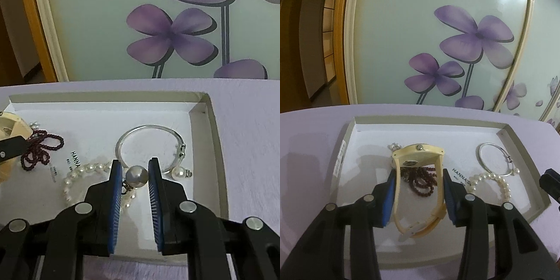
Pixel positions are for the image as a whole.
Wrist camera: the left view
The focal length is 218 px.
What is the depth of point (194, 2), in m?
0.54
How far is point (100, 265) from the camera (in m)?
0.13
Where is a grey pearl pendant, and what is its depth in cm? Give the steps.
Position in the image: (135, 175)
Endpoints: (131, 187), (141, 166)
Size in pixels = √((141 − 131)² + (187 − 166)²) = 23 px
True size ≈ 1.3 cm
Distance = focal length × true size ÷ size in pixels = 218 × 1.3 ÷ 23 = 12.3 cm
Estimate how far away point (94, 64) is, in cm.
71.6
